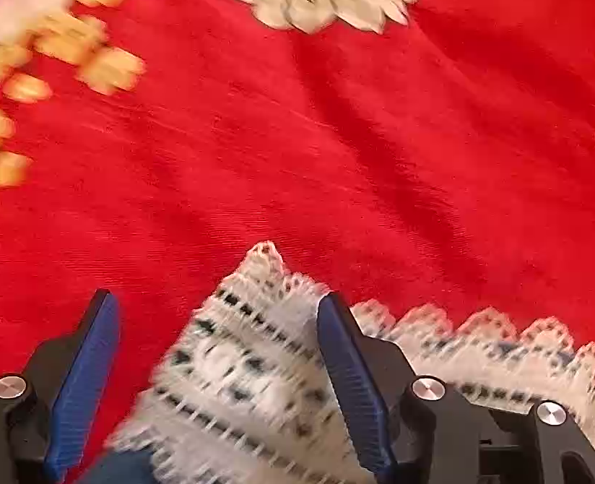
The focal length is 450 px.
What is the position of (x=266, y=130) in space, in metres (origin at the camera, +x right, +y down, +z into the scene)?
(-0.010, -0.038, 0.147)

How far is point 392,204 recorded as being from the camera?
0.471ft

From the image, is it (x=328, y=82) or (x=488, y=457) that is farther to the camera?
(x=328, y=82)

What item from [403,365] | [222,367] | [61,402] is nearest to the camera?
[61,402]

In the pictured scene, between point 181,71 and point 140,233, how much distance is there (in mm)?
65

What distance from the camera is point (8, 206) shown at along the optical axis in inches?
4.86

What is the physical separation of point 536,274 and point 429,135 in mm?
64

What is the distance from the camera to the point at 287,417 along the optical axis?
0.364 feet

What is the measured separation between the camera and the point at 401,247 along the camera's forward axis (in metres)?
0.138

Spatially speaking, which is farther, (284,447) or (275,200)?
(275,200)

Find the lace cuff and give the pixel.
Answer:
(295, 402)

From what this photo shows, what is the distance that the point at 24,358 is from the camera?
0.107 metres

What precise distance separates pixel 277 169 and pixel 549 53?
0.501 feet

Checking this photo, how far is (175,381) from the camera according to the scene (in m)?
0.112

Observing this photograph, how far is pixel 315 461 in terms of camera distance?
0.107 metres

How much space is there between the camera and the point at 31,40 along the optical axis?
14.9cm

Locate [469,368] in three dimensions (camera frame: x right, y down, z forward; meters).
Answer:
(0.050, 0.037, 0.117)

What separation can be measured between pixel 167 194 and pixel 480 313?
107 millimetres
